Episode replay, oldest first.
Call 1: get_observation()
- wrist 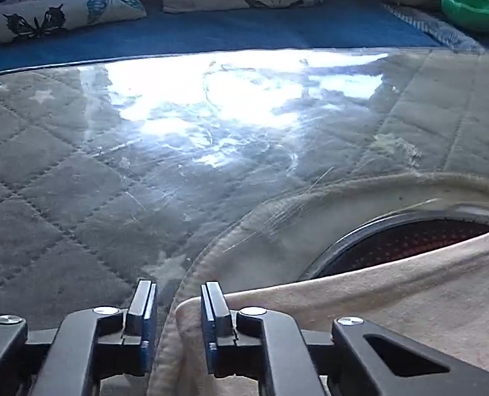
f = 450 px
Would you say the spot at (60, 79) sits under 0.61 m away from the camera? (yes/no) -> Yes
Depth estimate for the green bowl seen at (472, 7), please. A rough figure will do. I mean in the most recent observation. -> 1.36 m
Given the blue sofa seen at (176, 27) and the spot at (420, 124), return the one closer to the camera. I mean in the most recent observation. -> The spot at (420, 124)
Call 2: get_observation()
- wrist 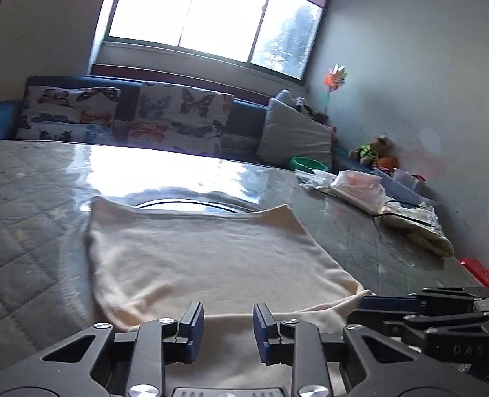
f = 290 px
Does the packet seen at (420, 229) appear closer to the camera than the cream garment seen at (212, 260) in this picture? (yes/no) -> No
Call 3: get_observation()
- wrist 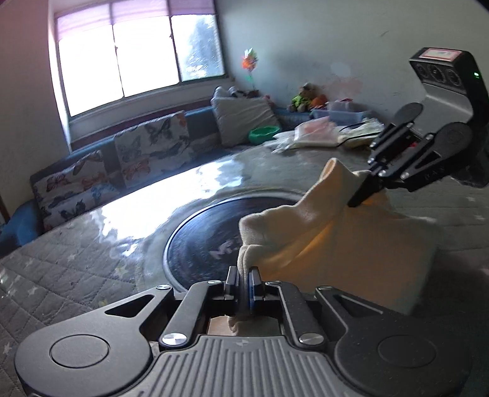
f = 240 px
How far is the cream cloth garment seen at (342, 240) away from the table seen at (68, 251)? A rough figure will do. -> 0.44 m
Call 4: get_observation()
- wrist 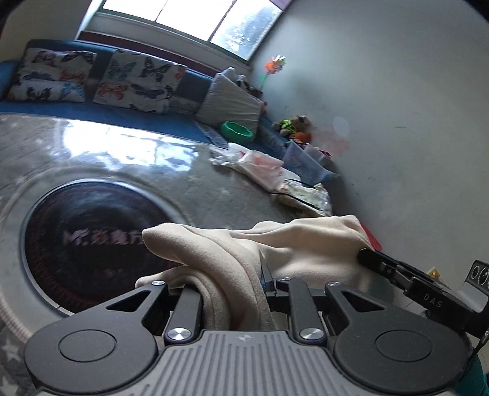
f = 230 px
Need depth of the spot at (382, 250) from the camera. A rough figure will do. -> 1.48 m
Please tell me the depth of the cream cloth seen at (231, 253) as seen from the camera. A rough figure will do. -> 0.11 m
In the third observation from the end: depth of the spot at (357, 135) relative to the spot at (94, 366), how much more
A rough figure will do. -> 2.26 m
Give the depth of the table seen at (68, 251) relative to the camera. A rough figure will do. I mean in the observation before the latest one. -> 0.34 m
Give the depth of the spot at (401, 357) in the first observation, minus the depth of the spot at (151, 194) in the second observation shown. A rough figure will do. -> -0.32 m
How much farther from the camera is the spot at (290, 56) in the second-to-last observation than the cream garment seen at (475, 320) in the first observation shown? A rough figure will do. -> 1.81 m
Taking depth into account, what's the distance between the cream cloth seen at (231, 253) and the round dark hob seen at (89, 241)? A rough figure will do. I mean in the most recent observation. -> 0.23 m
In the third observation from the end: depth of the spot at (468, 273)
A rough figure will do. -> 0.52 m
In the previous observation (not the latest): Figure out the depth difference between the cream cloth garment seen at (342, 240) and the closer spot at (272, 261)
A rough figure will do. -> 0.03 m
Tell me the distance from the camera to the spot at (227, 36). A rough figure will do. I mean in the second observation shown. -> 2.57 m
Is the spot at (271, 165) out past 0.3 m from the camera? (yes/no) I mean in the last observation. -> Yes
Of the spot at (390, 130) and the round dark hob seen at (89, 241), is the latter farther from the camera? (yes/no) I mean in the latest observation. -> No
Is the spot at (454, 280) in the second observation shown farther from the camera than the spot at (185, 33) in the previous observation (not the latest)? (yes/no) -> No
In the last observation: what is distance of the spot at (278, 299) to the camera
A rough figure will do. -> 0.10 m
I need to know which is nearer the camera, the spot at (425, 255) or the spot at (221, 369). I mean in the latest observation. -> The spot at (221, 369)
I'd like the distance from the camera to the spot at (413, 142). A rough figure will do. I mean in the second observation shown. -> 1.82 m
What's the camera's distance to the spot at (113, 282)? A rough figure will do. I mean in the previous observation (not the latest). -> 0.26 m
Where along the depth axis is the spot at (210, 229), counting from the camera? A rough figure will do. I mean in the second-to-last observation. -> 0.35 m
